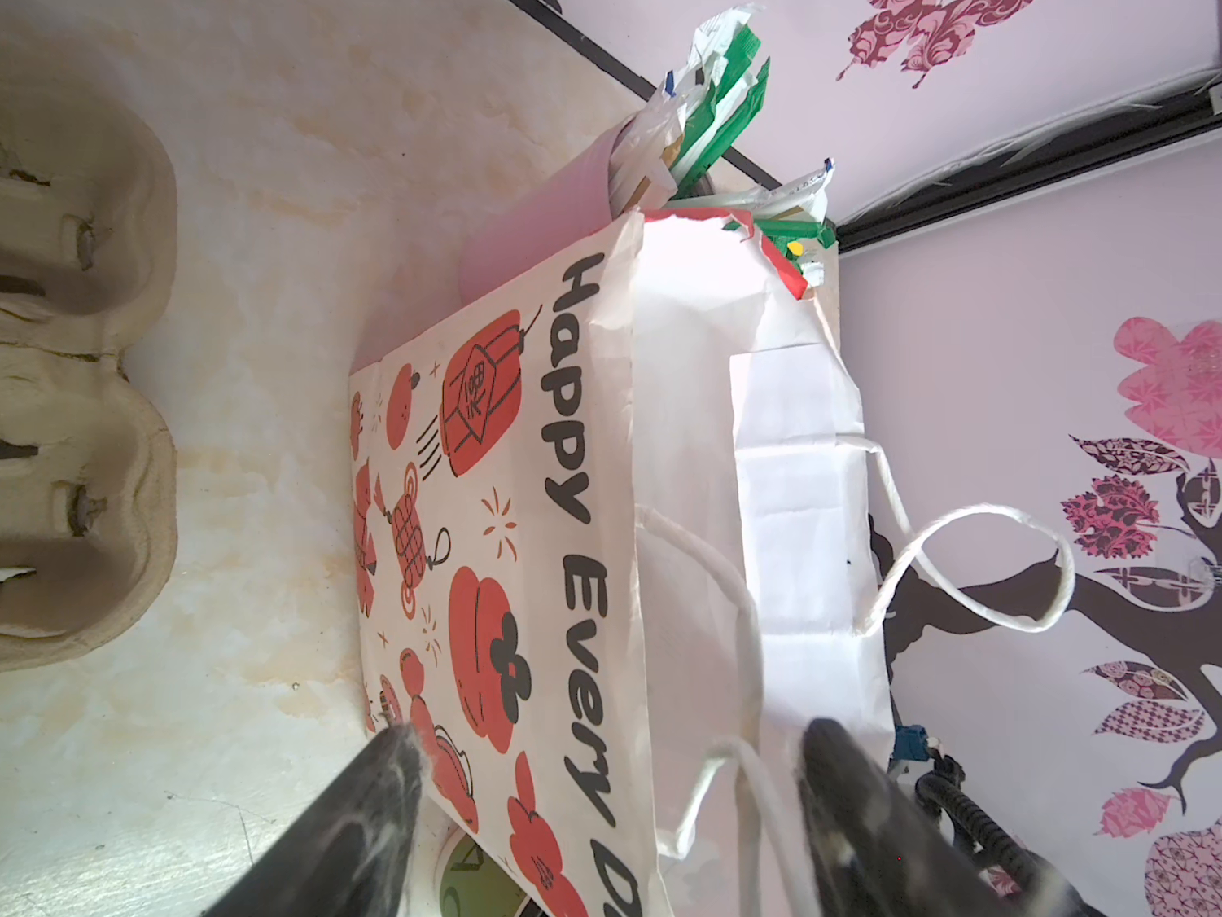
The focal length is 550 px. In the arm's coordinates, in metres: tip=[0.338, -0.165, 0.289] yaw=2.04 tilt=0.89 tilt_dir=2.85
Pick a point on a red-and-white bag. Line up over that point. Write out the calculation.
Red-and-white bag: pixel (492, 488)
Where the gripper would land: (273, 601)
Offset right in the image ≈ 0.024 m
Offset up in the image ≈ 0.050 m
Image right, in the arm's axes = (cos(yaw), sin(yaw)) = (cos(2.04), sin(2.04)) = (-0.452, 0.892)
Image up, in the arm's axes = (-sin(yaw), cos(yaw)) = (-0.892, -0.452)
Move = offset right * image right + offset up * image up = 0.024 * (-0.452, 0.892) + 0.050 * (-0.892, -0.452) = (-0.055, -0.001) m
Goal = tip + move = (0.338, -0.165) + (-0.055, -0.001) = (0.283, -0.166) m
Length of the move = sqrt((-0.055)^2 + (-0.001)^2) = 0.055 m
Lined up already (within 0.02 m)? 0.055 >= 0.02, so no
